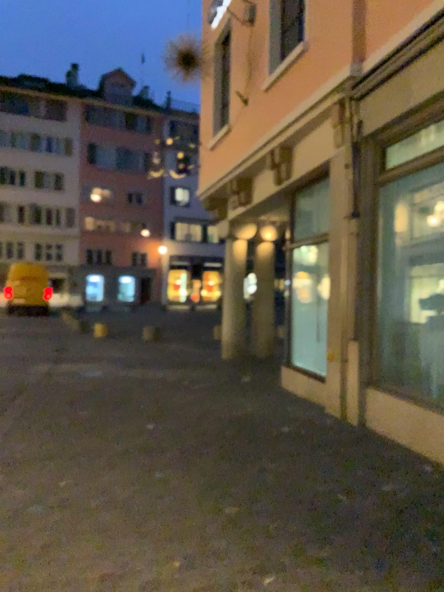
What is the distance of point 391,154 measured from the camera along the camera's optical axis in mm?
4734

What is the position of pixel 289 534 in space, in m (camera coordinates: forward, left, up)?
(2.72, -0.37, -1.33)

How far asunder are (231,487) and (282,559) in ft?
3.09

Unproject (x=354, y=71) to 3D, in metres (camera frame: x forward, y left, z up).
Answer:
(4.86, -1.29, 2.11)

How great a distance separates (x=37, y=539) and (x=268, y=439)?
2292 millimetres

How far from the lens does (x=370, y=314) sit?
493cm

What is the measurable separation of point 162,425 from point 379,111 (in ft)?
11.9

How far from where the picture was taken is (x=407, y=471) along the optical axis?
11.9ft

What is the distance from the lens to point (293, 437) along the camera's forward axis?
4.57m

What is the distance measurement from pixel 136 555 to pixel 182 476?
110cm

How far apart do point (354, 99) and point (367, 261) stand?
162 cm

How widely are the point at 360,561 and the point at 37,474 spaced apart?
237 cm

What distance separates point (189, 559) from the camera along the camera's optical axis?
8.08 feet

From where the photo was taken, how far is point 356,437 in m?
4.57

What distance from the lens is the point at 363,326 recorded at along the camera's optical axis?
194 inches

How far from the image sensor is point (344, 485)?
11.1ft

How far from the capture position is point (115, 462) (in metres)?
3.89

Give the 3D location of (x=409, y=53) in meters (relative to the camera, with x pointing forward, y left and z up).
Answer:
(4.05, -1.53, 1.92)
